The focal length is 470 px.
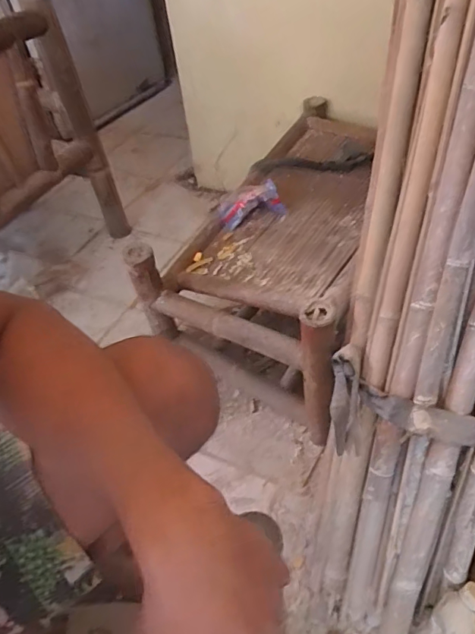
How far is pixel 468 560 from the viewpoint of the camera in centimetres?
69.8

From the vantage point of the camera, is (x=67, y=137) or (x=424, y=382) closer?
(x=424, y=382)

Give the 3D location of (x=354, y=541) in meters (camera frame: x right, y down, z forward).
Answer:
(0.199, 0.370, 0.784)

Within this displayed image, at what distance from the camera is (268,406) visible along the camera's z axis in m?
1.157

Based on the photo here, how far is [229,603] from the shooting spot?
0.852ft

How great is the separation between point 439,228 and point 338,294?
24.2cm

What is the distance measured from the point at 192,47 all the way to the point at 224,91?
0.165m

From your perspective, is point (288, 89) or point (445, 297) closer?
point (445, 297)

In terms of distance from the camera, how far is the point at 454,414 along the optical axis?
66.4 cm

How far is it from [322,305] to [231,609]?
22.88 inches

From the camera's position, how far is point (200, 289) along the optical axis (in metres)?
1.062

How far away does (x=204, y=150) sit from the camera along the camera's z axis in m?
1.704

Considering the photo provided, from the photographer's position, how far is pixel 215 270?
103.7 centimetres

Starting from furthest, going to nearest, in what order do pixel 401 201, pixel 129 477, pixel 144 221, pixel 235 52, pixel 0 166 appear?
pixel 144 221, pixel 235 52, pixel 0 166, pixel 401 201, pixel 129 477

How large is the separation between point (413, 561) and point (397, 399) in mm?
269

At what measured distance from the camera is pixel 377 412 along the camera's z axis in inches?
28.43

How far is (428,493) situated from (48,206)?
164.8 centimetres

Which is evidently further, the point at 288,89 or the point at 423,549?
the point at 288,89

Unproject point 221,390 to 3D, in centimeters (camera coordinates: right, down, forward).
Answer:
(-3.1, 17.7, 119.2)

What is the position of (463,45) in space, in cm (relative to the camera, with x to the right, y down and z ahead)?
(30.6, -36.6, 58.0)

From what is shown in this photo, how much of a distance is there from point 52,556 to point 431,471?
538 mm

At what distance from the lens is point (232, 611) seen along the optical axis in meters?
0.261

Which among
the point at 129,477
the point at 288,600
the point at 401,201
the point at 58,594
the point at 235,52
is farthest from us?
the point at 235,52
